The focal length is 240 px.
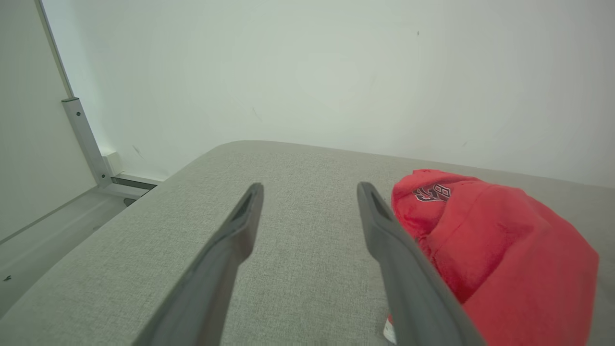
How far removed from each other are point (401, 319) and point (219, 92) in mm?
754

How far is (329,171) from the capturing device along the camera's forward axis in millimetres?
408

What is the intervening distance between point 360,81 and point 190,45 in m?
0.48

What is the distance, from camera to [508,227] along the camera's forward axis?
0.19 meters

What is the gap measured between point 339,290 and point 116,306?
207mm

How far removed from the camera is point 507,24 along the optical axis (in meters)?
0.50

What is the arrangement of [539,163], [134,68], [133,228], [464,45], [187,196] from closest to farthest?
[133,228] → [187,196] → [464,45] → [539,163] → [134,68]

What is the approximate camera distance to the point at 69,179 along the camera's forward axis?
2.461 feet

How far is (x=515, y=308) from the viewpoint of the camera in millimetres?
157

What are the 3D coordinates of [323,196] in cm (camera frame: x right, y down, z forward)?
(2.3, 2.0, 34.1)

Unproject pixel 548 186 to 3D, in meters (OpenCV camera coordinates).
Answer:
(0.456, 0.008, 0.422)

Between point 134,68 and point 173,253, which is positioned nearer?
point 173,253

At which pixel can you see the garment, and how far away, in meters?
[490, 249], 0.184 meters

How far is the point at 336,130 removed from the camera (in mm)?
679

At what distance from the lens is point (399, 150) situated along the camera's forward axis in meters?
0.67

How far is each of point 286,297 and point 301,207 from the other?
0.12 m

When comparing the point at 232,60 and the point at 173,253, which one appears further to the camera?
the point at 232,60

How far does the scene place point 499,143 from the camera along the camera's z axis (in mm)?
613
